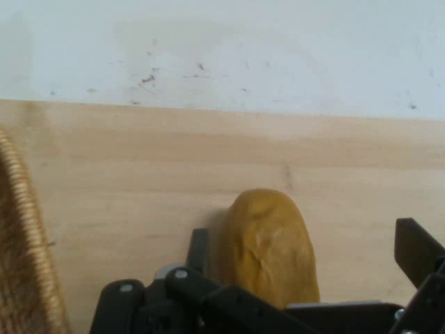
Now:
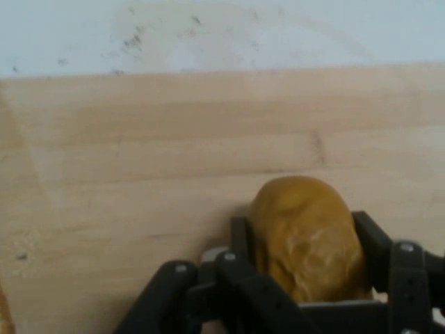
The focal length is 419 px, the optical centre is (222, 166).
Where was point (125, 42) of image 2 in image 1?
[143, 79]
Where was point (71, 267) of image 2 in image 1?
[91, 254]
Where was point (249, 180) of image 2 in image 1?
[233, 198]
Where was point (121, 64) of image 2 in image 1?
[138, 97]
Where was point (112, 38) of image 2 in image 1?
[132, 75]
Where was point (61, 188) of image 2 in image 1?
[86, 192]
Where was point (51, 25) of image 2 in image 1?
[85, 60]
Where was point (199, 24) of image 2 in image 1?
[202, 69]
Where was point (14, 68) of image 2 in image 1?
[52, 92]
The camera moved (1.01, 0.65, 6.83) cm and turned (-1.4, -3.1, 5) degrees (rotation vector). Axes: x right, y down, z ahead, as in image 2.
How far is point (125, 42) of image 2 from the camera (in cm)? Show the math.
Same point in image 1: (143, 79)
Lens distortion: small
Without the rotation = (143, 79) rotated by (1.4, 3.1, -5) degrees = (158, 75)
Parallax in x = 158 - 125 = 33 px
Pixels from centre = 158 - 222 = -64 px
Depth = (focal length * move right - pixels from centre * move ahead) / parallax = (419 * 1.01 - (-64) * 6.83) / 33 = (423.19 - (-437.12)) / 33 = 860.31 / 33 = 26.1 cm
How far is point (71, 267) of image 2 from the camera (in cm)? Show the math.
Same point in image 1: (91, 254)
Lens distortion: small
Without the rotation = (91, 254) rotated by (1.4, 3.1, -5) degrees = (124, 252)
Parallax in x = 124 - 71 = 53 px
Pixels from centre = 124 - 222 = -98 px
Depth = (focal length * move right - pixels from centre * move ahead) / parallax = (419 * 1.01 - (-98) * 6.83) / 53 = (423.19 - (-669.34)) / 53 = 1092.53 / 53 = 20.6 cm
